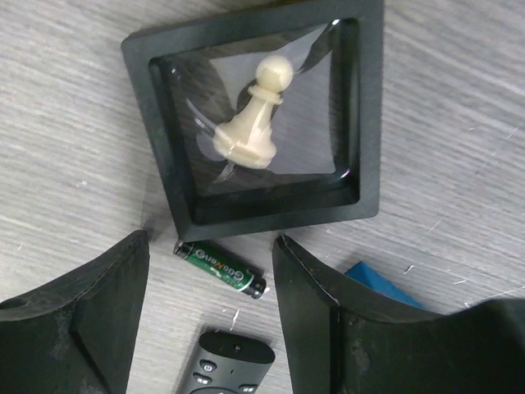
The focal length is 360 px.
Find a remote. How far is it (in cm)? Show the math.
Pixel: (233, 359)
Endpoints: (189, 362), (271, 362)
Span in the image = 271 - 189 = 82 px
Actual span ~ 4.1 cm
Depth = focal length * actual span / span in the image = 360 * 4.1 / 82 = 18.0 cm
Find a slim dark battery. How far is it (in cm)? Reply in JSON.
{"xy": [198, 254], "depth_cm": 14.9}
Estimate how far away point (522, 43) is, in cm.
10.8
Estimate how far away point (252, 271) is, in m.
0.159
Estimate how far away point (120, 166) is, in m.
0.136
